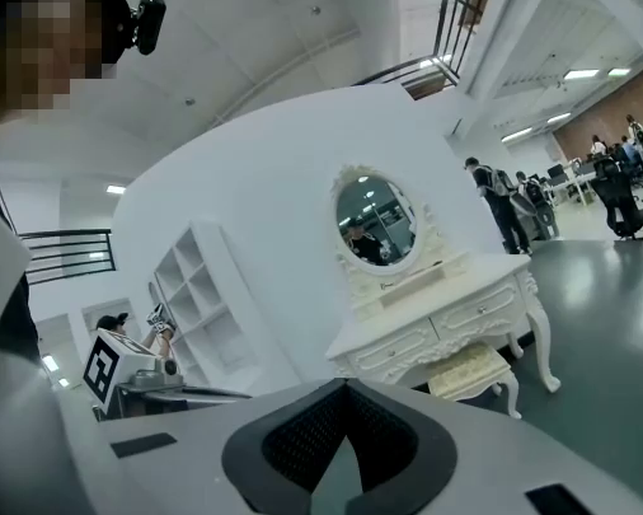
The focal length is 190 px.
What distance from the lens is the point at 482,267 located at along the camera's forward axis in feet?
2.313

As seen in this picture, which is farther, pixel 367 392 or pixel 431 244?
pixel 431 244

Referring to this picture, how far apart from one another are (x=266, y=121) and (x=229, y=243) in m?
0.974

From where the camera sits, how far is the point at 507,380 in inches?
18.15

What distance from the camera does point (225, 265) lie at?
1.344 m

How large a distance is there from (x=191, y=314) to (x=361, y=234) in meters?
1.559

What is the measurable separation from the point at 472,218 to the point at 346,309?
0.950m

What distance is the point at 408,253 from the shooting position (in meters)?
1.035

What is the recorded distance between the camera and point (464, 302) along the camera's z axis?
0.591m

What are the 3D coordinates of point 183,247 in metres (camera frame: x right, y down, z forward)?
(-1.080, -0.101, 1.392)

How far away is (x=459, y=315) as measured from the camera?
0.605m

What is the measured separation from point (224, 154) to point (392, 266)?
62.32 inches

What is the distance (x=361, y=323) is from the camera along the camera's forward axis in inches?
38.13

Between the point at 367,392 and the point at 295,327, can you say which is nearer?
the point at 367,392

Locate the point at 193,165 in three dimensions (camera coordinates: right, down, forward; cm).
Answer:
(-118.8, -85.5, 160.2)

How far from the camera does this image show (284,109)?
4.296ft

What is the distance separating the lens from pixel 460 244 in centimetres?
92.9

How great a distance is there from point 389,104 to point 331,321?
1.477 meters

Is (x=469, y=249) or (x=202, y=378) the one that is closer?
(x=469, y=249)

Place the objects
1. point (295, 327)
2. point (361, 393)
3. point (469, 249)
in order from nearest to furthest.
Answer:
point (361, 393) < point (469, 249) < point (295, 327)

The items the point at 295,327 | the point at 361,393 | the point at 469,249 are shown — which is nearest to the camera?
the point at 361,393

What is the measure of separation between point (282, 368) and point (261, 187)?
1.282 meters

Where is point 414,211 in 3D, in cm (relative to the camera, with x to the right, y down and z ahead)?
(52.2, -27.3, 100.7)
